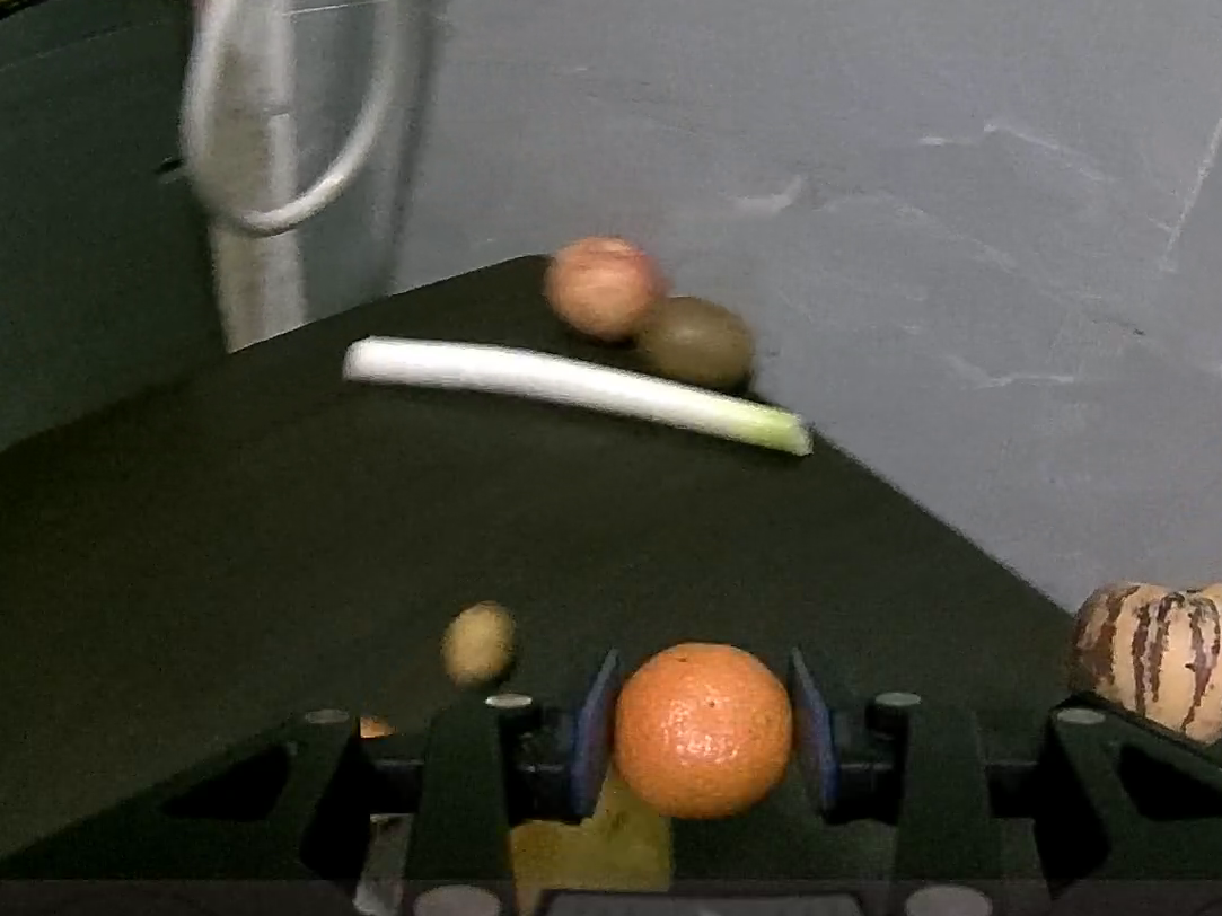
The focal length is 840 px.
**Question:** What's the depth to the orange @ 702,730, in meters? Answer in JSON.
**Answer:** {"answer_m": 0.132}

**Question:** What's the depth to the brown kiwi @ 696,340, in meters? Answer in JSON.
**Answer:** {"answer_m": 0.451}

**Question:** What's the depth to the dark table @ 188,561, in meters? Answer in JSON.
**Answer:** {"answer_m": 0.315}

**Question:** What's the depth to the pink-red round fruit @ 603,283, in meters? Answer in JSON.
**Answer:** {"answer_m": 0.471}

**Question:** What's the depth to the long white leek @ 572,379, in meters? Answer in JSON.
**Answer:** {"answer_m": 0.432}

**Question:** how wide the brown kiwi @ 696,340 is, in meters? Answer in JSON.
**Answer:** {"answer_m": 0.064}

